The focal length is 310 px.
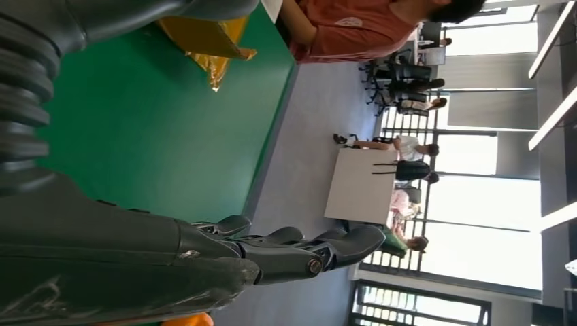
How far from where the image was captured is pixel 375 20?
1046 mm

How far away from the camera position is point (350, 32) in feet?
3.49

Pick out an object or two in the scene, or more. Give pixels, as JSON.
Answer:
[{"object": "mat", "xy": [156, 130]}]
